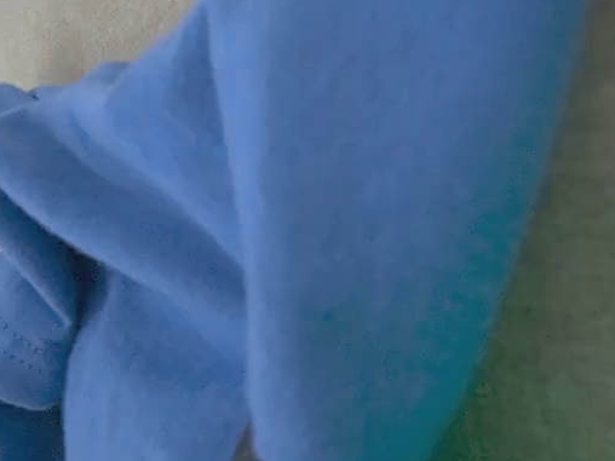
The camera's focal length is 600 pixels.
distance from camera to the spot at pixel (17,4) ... 25 cm
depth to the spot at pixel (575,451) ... 7 cm
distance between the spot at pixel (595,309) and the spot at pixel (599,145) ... 2 cm
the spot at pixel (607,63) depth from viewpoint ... 6 cm
